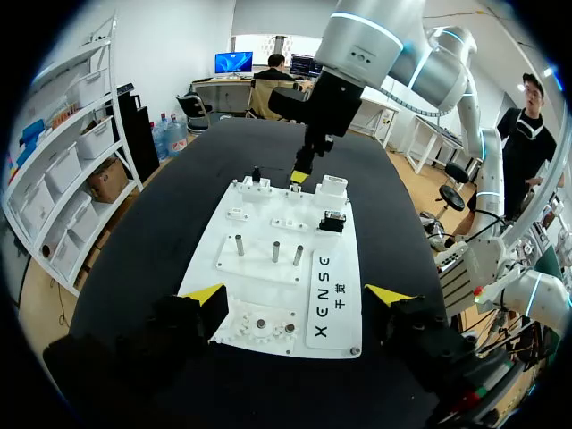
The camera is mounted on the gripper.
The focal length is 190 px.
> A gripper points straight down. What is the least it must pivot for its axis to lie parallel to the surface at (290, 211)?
90 deg
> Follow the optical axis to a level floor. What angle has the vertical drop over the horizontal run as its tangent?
45 deg
